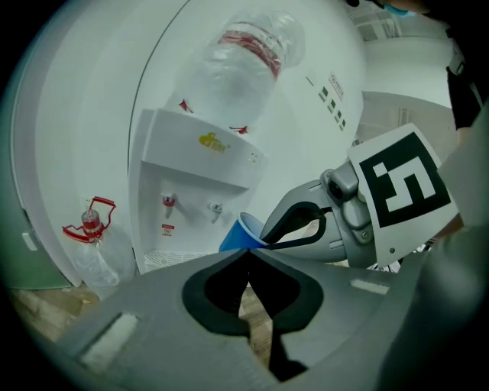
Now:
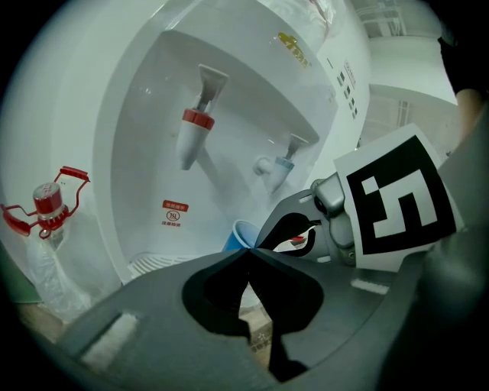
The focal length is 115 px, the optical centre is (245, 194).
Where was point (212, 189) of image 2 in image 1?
[185, 219]
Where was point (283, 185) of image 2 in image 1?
[229, 214]
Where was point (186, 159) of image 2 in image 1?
[167, 216]
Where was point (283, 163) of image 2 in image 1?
[213, 211]
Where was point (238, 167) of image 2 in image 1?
[196, 208]
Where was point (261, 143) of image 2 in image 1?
[207, 196]
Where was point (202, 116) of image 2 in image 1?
[168, 204]
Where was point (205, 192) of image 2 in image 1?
[181, 220]
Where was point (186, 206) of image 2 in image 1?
[173, 227]
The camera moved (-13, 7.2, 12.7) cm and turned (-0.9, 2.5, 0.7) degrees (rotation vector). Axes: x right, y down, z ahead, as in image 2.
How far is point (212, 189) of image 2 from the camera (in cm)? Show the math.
In image 1: (185, 219)
Lens distortion: too large to triangulate
Depth ≈ 15.3 cm
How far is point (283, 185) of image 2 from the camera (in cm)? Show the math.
In image 1: (229, 214)
Lens distortion: small
With the camera's turn undone = (229, 214) rotated by (0.9, -2.5, -0.7) degrees = (224, 213)
Parallax in x = 224 − 283 = -59 px
Pixels from centre = 224 − 245 = -21 px
Depth = (focal length × move right − pixels from centre × move ahead) ÷ parallax = (115 × (-13) − (-21) × 12.7) ÷ (-59) = (-1495 − (-266.7)) ÷ (-59) = -1228.3 ÷ (-59) = 20.8 cm
